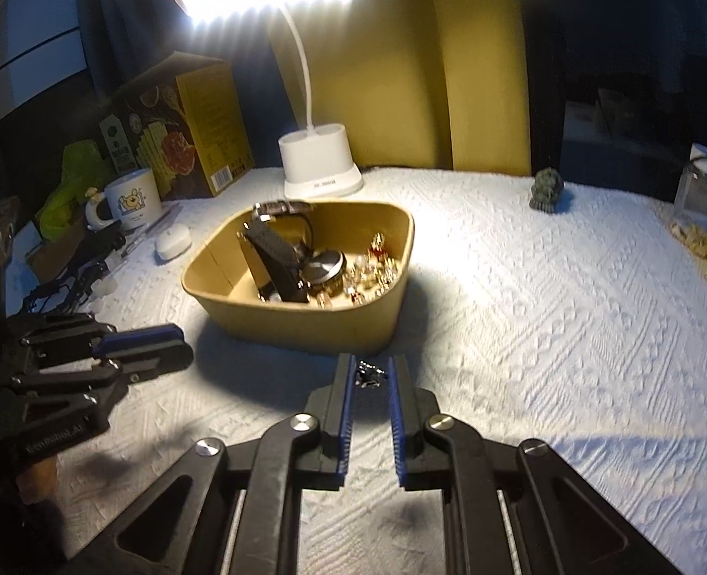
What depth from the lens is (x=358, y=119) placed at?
1.258ft

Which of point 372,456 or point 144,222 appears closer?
point 372,456

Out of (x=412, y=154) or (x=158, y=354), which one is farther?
(x=412, y=154)

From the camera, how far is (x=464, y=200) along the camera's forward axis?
0.318 metres

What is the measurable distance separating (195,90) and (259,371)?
41.9cm

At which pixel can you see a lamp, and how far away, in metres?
(314, 166), 0.382 metres

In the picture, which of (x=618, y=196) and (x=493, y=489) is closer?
(x=493, y=489)

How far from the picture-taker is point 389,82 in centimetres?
33.2

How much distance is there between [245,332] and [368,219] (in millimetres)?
128

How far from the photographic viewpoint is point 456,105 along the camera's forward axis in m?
0.318

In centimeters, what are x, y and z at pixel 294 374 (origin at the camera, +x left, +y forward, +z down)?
(3.9, 19.6, 5.7)

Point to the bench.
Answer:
[541,297]

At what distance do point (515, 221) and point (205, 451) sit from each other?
1.013ft

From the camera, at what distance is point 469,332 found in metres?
0.194

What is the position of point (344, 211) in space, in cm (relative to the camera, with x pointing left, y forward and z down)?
(0.7, 24.6, -6.2)

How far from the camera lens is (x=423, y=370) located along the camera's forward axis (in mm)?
181

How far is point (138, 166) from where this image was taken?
45.4 centimetres

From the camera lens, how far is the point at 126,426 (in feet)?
0.578

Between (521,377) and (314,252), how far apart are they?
19.8 cm
